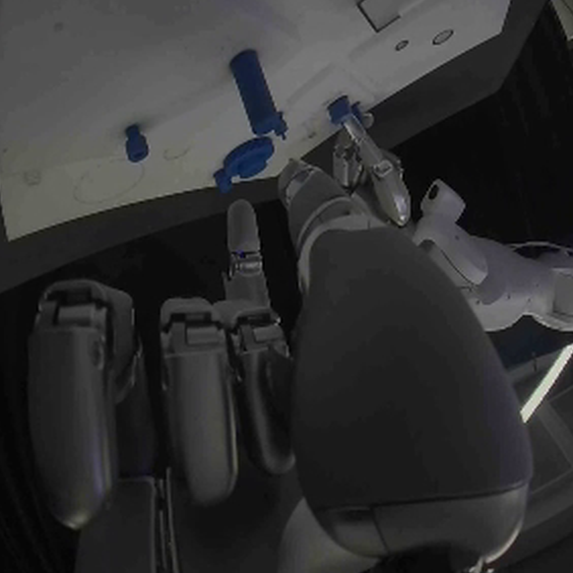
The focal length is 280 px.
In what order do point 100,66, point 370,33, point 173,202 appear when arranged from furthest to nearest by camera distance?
point 173,202 → point 370,33 → point 100,66

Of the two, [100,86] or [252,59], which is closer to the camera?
[100,86]

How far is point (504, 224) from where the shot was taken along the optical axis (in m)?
1.090

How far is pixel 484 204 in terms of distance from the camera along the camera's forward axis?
1097 millimetres

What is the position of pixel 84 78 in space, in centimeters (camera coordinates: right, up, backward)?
(-8.8, 7.0, -8.6)

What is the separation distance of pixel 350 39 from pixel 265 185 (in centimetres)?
34.1

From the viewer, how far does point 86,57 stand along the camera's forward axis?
78mm

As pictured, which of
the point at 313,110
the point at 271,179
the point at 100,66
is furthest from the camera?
the point at 271,179

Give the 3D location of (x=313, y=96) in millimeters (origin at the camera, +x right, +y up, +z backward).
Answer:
(25, 145, -234)

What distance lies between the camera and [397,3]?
0.383 ft

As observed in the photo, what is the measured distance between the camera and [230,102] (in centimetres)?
17.5

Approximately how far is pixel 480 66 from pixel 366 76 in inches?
10.43

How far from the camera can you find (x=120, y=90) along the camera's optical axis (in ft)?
0.346

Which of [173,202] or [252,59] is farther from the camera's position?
[173,202]

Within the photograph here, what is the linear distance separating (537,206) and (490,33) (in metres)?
1.259

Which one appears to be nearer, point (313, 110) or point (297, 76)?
point (297, 76)

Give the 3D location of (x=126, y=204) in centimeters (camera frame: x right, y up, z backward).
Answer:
(-16.8, 6.7, -25.5)

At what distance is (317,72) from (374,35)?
0.173ft

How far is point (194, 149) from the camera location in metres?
0.226

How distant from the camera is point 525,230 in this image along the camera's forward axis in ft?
3.412

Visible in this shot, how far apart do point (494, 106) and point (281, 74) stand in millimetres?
1440

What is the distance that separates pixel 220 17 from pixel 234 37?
17 mm

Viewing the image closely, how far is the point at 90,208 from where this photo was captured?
21.6 centimetres
